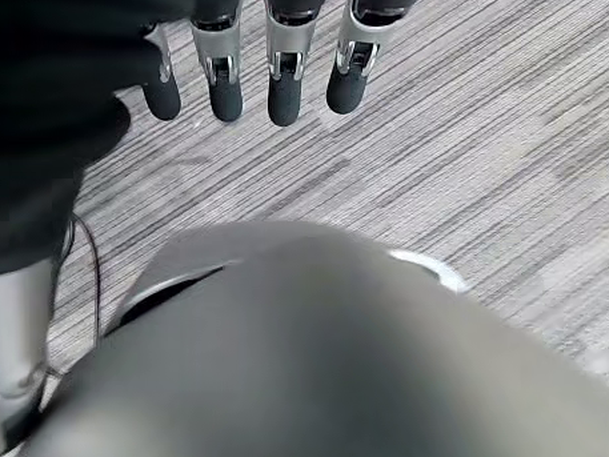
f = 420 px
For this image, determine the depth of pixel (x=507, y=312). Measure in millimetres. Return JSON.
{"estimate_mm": 616}
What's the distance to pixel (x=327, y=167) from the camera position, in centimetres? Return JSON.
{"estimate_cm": 57.1}
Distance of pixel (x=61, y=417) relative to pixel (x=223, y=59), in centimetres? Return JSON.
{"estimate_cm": 11.9}
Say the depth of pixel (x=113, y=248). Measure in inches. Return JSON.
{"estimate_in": 20.4}
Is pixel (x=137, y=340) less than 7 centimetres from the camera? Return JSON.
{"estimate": false}
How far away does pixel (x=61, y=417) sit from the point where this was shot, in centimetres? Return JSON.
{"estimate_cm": 8.6}
